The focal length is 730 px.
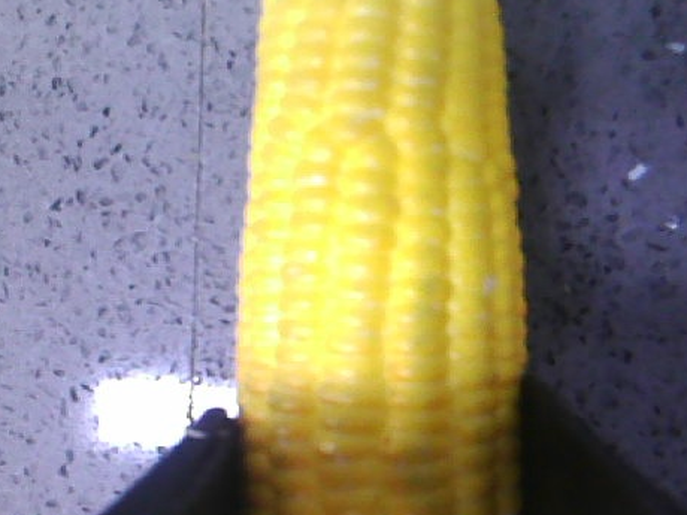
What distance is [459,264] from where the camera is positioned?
10.5 cm

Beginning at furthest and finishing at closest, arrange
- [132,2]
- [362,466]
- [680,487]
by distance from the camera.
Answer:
[132,2] → [680,487] → [362,466]

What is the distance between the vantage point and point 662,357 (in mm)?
139

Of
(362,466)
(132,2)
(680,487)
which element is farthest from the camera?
(132,2)

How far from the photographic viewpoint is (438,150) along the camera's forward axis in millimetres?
106

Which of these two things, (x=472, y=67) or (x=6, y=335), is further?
(x=6, y=335)

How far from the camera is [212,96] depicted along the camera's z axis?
15.6 cm

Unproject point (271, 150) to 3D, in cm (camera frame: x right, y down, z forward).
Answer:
(-1.1, -1.6, 11.0)

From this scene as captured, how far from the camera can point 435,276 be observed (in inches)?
4.07

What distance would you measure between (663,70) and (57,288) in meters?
0.132

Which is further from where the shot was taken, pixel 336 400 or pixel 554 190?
pixel 554 190

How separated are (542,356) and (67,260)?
10.2 centimetres

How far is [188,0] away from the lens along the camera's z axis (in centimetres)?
15.7

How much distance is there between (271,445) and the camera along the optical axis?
102mm

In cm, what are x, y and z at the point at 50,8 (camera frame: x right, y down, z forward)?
(-6.3, -5.4, 16.3)

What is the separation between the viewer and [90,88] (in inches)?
6.34

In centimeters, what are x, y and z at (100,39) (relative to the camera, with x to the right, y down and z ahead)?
(-5.2, -4.7, 16.1)

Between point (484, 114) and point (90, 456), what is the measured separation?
0.111m

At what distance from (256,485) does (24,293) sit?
86mm

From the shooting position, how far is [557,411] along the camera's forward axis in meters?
0.106

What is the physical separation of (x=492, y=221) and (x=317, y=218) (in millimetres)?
27

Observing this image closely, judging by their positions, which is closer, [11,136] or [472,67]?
[472,67]
